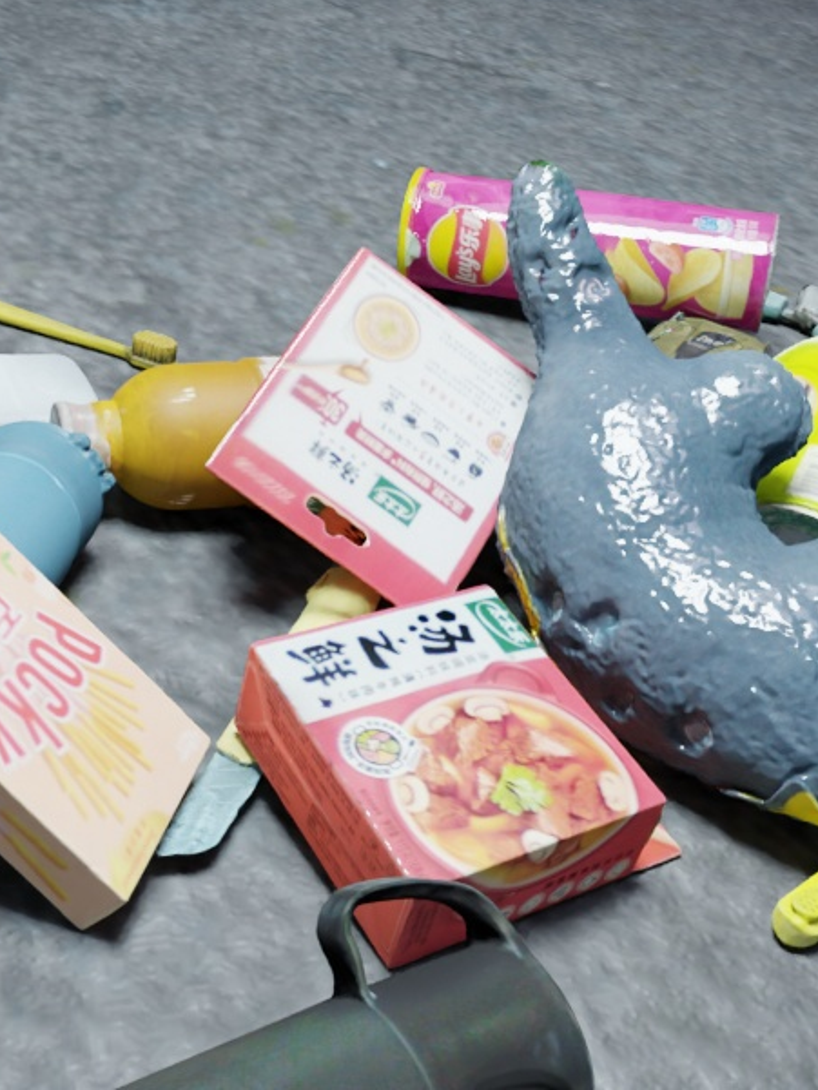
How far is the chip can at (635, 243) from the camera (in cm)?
96.3
